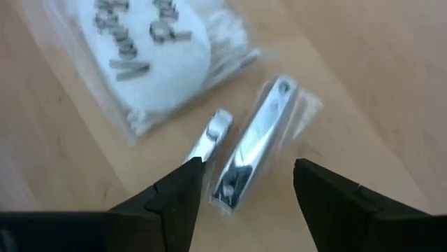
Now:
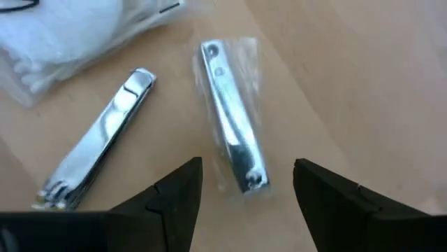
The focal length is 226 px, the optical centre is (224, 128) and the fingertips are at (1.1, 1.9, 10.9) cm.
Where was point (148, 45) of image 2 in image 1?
[226, 89]
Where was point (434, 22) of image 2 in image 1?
out of view
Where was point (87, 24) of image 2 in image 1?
[182, 80]
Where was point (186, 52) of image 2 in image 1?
[258, 93]
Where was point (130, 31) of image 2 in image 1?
[214, 81]
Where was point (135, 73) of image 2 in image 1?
[217, 117]
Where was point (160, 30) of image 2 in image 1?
[237, 77]
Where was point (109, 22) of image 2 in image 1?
[199, 77]
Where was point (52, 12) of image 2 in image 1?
[157, 75]
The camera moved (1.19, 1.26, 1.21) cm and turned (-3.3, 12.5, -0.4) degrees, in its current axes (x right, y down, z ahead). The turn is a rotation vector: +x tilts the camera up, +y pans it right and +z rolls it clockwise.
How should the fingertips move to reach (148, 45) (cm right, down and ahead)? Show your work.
In image 1: (226, 89)
Lens distortion: small
With the camera's turn undone = (226, 89) rotated by (3.3, -12.5, 0.4) degrees = (176, 74)
Parallax in y = 74 - 45 = 29 px
Pixels from centre = 74 - 128 = -54 px
Depth = (focal length * move down - pixels from centre * move ahead) / parallax = (226 * 1.26 - (-54) * 1.21) / 29 = (284.76 - (-65.34)) / 29 = 350.1 / 29 = 12.1 cm
Right of the camera = (x - centre x) * depth / focal length = (148 - 224) * 12.1 / 226 = -4.1 cm
Down from the camera = (y - centre y) * depth / focal length = (45 - 128) * 12.1 / 226 = -4.4 cm
Offset = (right, down, depth) - fingertips = (-4.1, -4.4, 12.1) - (1.1, 1.9, 10.9) = (-5.2, -6.3, 1.2) cm
If I closed now, would that point be between the fingertips? no
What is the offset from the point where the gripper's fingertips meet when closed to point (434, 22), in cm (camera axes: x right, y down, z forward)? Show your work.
In image 1: out of view, so can't triangulate
Depth by eye ~ 14.5 cm
Right of the camera ~ 13.6 cm
Down from the camera ~ -6.9 cm
Offset = (right, down, depth) - fingertips = (13.6, -6.9, 14.5) - (1.1, 1.9, 10.9) = (12.5, -8.8, 3.6) cm
If I closed now, would that point be between the fingertips? no
